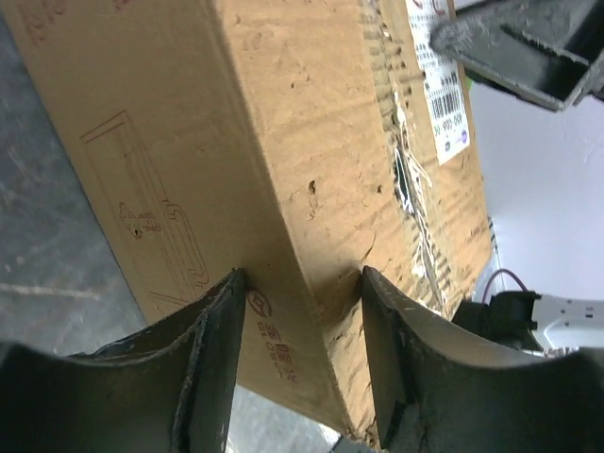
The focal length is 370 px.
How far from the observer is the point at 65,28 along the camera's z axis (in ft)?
0.517

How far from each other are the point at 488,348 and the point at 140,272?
8.43 inches

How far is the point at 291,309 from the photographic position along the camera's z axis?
136 mm

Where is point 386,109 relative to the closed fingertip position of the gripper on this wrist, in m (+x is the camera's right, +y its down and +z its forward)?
(0.036, -0.071, 0.011)

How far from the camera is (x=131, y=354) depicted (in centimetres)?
6.7

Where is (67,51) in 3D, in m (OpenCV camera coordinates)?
(-0.109, -0.080, 0.166)

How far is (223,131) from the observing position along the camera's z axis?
11.6 cm

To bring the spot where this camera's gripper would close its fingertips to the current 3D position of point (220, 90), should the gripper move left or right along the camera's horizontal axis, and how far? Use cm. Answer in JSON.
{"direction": "left", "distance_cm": 2.4}

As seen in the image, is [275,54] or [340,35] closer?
[275,54]

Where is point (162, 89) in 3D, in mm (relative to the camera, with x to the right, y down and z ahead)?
(-50, -48, 127)

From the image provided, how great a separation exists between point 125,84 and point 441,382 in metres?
0.149

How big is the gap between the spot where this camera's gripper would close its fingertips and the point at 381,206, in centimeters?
4.5

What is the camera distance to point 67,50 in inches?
6.50

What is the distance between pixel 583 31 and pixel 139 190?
0.798 feet

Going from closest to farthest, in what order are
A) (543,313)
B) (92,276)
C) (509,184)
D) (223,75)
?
1. (223,75)
2. (92,276)
3. (543,313)
4. (509,184)

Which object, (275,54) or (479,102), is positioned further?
(479,102)

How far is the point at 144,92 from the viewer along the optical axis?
13.6cm

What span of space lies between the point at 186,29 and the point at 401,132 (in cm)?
10.2

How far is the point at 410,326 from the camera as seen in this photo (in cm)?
8.6

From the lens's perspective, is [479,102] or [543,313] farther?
[479,102]

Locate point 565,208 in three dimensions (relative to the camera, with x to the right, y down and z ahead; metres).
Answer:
(0.511, -0.038, 0.726)

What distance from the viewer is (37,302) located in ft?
0.728

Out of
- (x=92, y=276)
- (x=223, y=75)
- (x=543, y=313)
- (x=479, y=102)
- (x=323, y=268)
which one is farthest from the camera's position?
(x=479, y=102)

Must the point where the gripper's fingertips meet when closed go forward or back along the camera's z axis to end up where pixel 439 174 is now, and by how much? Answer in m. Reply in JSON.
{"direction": "forward", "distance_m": 0.052}

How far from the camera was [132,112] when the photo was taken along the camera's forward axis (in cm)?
14.9

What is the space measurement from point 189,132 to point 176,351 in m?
0.082

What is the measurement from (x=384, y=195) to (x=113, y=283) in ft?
0.653
